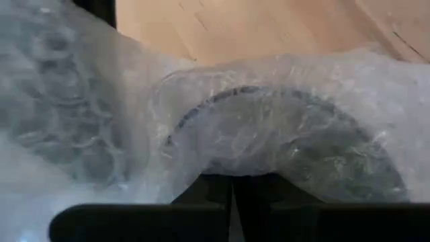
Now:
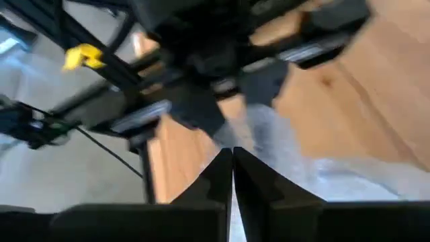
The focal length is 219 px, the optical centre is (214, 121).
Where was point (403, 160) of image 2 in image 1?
[378, 44]
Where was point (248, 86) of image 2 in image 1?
moved
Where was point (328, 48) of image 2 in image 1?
moved
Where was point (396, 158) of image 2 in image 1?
[369, 42]
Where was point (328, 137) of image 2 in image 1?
[273, 32]
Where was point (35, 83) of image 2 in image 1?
out of view
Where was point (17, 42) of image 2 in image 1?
out of view
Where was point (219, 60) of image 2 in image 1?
out of view
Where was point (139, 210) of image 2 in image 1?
on the gripper
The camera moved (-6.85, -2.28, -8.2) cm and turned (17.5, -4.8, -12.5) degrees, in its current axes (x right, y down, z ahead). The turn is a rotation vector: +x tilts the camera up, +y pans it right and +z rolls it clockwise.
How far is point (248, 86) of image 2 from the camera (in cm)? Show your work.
Match in image 1: it moved, so can't triangulate
Depth ≈ 13.3 cm
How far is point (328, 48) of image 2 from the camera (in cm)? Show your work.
Match in image 1: it moved, so can't triangulate
Depth ≈ 14.5 cm
